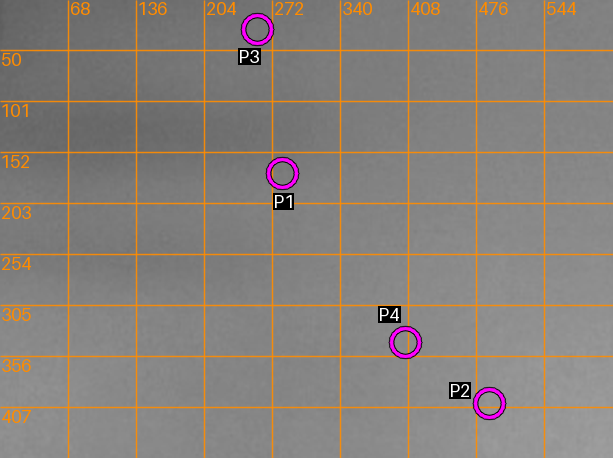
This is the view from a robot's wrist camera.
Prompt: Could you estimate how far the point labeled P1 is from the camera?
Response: 623 mm

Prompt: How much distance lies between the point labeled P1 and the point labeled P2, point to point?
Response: 225 mm

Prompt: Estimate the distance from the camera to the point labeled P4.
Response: 596 mm

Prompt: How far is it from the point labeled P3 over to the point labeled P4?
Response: 262 mm

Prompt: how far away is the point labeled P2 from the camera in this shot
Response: 583 mm

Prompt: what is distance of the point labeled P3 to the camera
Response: 643 mm

